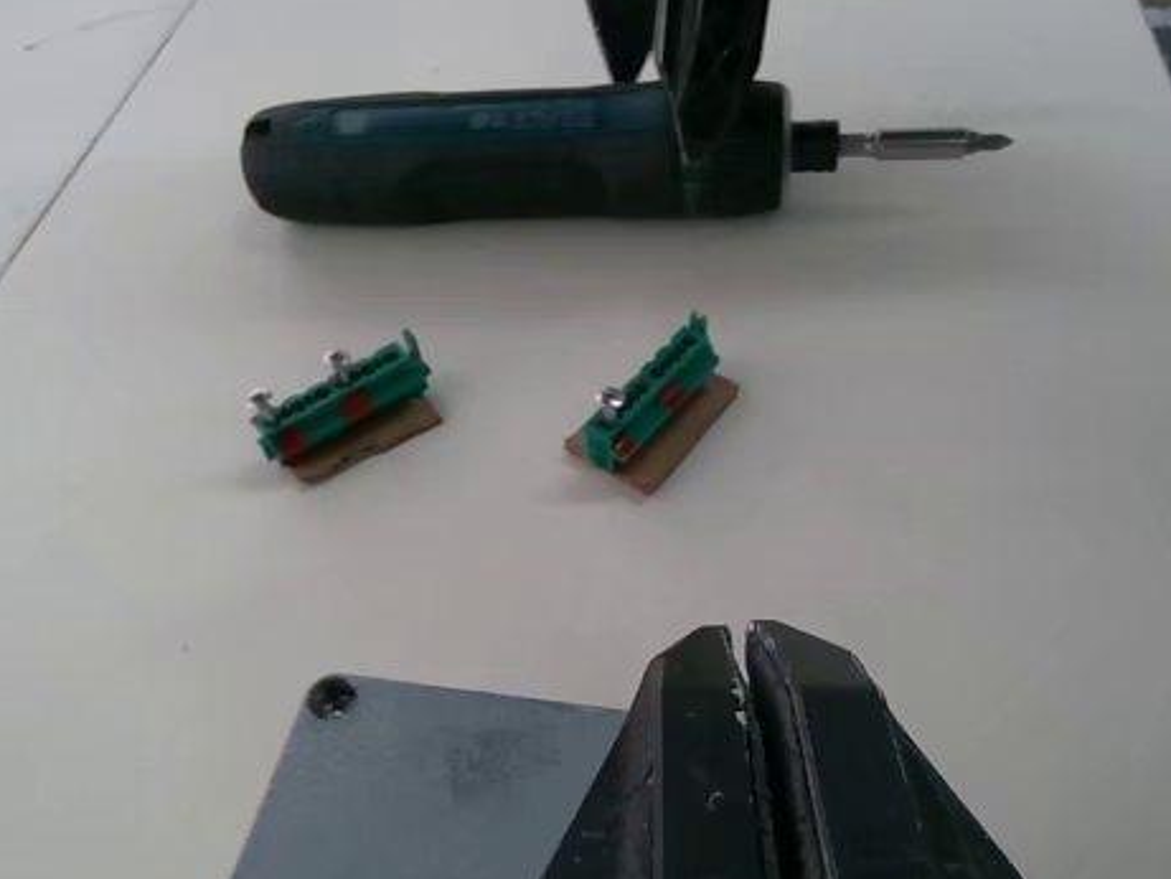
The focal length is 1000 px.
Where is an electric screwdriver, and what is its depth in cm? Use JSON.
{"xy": [407, 158], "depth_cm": 30.0}
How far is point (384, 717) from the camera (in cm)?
15.7
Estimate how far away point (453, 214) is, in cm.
31.7
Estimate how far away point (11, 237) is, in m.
0.343
